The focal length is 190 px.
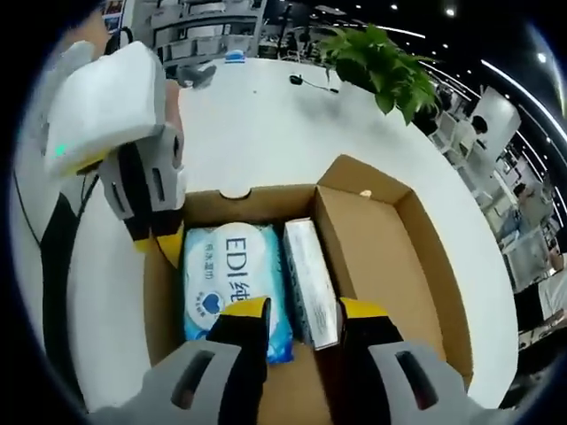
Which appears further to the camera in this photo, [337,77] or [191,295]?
[337,77]

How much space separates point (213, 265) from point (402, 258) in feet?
0.65

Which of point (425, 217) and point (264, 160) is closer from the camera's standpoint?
point (425, 217)

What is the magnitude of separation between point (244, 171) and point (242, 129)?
5.48 inches

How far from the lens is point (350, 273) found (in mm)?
130

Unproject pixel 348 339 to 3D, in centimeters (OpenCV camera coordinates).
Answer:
(2.4, 5.7, 7.0)

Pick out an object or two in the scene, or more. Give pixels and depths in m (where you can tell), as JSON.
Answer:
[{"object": "white table", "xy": [266, 115], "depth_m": 0.423}, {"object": "open cardboard shoe box", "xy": [266, 192], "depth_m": 0.162}, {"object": "potted plant", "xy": [381, 62]}]

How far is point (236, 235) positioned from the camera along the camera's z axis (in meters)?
0.16

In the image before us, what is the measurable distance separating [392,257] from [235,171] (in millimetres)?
260

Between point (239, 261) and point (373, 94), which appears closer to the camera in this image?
point (239, 261)

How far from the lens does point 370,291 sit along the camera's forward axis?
13.0cm

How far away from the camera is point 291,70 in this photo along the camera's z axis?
2.875 feet

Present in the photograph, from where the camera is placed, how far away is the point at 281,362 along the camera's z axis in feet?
0.40

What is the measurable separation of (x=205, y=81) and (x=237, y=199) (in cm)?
64.8

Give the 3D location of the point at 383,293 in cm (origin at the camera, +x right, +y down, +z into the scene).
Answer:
(7.3, 6.6, 13.7)

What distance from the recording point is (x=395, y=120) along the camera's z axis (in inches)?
27.86

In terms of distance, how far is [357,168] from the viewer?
17.4cm

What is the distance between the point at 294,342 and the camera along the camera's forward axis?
0.16m
